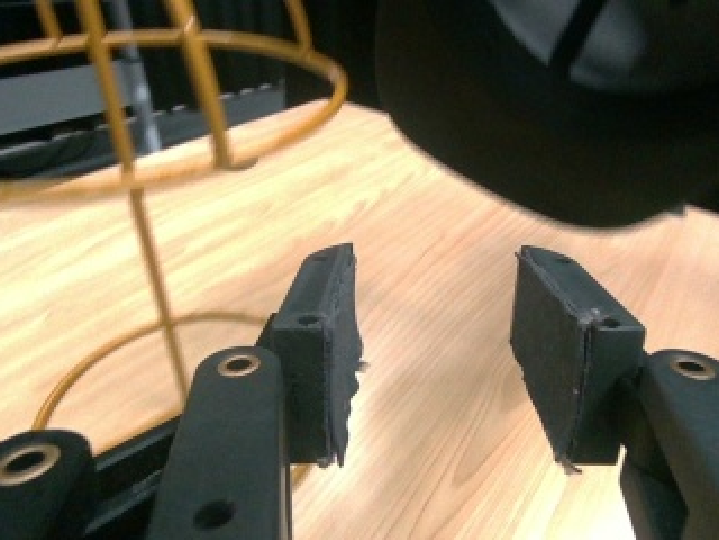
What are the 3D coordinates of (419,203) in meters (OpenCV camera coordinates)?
(0.061, -0.067, 0.492)

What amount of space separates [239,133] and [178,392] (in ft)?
1.358

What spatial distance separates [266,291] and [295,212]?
12.0cm

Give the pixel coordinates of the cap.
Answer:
(542, 102)

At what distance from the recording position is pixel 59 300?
363mm

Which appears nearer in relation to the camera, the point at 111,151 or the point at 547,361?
the point at 547,361

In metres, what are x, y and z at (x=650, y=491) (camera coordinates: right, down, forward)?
(0.040, 0.030, 0.064)

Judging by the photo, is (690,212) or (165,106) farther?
(165,106)

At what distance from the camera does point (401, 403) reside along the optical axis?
0.290 meters

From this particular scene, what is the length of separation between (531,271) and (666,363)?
3.1 centimetres

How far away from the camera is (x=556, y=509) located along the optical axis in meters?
0.236

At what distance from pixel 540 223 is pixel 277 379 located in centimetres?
44.0

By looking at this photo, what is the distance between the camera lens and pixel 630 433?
2.78 inches

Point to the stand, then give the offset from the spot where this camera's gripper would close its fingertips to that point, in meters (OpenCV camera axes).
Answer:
[140,136], offset (-0.821, -0.501, 1.737)

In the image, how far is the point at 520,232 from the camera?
0.450m

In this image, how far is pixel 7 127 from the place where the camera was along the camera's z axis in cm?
151.7

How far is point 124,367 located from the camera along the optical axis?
0.311 meters

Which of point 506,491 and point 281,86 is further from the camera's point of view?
point 281,86

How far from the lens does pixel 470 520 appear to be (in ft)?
0.763
